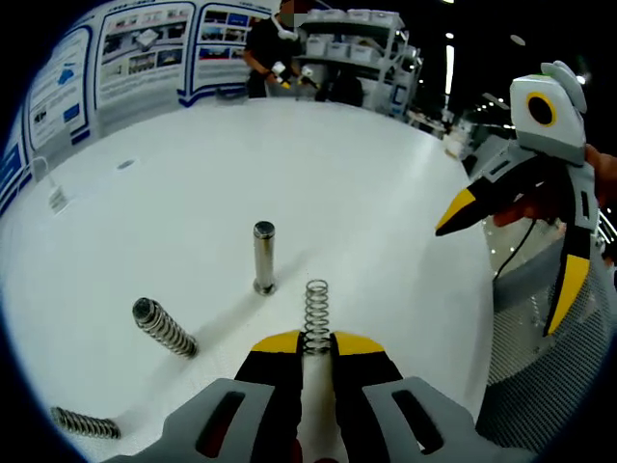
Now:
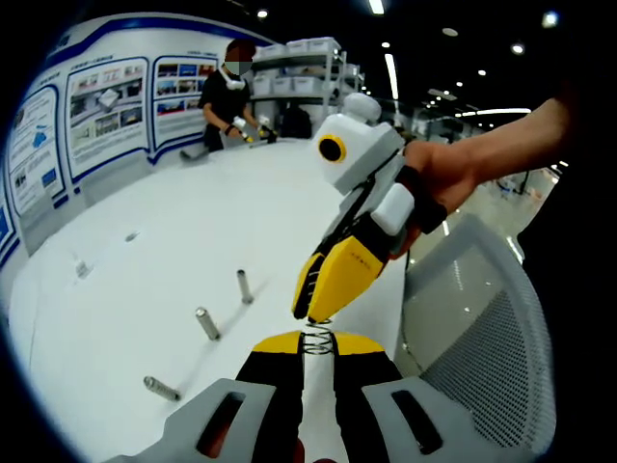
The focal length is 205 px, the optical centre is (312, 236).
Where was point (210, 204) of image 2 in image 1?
[238, 137]
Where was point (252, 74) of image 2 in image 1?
[305, 35]
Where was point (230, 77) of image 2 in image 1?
[283, 27]
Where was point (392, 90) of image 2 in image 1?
[446, 84]
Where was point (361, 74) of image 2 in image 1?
[420, 58]
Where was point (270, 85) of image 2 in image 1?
[324, 48]
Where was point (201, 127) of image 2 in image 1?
[245, 78]
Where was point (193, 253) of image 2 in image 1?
[193, 188]
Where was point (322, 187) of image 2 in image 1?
[382, 148]
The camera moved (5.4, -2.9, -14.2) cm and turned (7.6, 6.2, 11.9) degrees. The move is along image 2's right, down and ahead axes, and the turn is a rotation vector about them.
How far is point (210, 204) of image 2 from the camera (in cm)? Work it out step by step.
In image 1: (238, 137)
Lens distortion: too large to triangulate
Depth ≈ 51.9 cm
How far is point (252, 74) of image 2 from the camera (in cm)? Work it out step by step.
In image 1: (305, 35)
Lens distortion: too large to triangulate
Depth ≈ 233.9 cm
